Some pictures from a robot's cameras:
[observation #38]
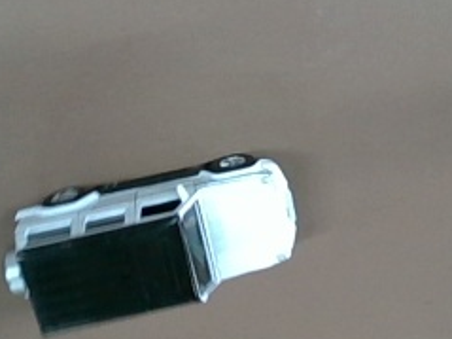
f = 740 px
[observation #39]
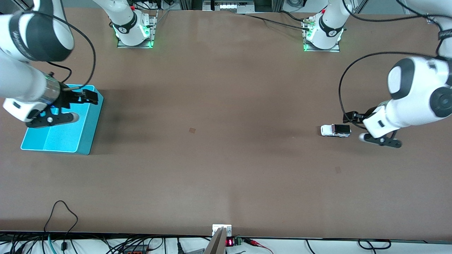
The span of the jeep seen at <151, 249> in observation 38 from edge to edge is 63 millimeters.
